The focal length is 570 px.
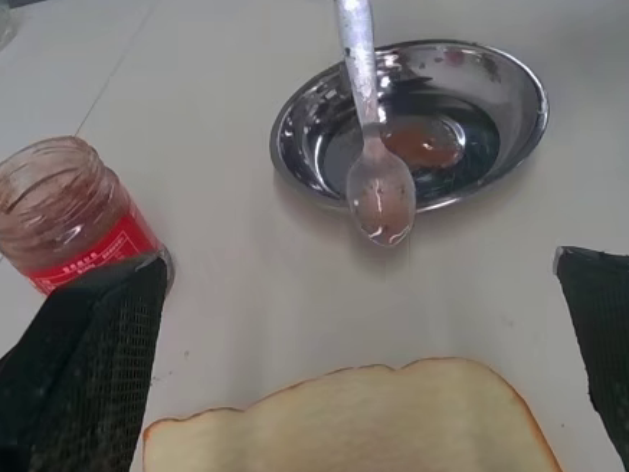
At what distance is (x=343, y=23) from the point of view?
0.733 feet

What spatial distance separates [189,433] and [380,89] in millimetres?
212

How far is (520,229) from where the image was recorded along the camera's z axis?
0.247 m

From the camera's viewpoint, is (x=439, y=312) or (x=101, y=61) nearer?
(x=439, y=312)

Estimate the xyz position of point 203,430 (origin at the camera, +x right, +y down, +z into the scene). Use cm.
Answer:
(-4.1, 7.2, 21.0)

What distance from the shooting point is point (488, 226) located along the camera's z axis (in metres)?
0.253

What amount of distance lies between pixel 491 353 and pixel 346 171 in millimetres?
129

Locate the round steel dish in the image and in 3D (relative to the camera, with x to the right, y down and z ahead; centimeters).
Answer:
(288,143), at (-1.4, -5.0, 30.4)

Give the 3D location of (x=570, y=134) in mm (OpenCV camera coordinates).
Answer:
(127, -51, 278)

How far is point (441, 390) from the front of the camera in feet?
0.641

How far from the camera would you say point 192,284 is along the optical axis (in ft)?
0.906

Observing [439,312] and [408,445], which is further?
[439,312]

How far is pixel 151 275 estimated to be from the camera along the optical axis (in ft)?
0.311

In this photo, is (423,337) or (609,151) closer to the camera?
(423,337)

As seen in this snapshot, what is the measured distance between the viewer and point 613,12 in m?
0.344

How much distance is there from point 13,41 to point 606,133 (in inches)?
22.60

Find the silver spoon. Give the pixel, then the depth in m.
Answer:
(369, 121), 0.236 m

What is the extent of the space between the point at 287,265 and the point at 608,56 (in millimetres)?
217

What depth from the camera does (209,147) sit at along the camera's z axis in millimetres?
350
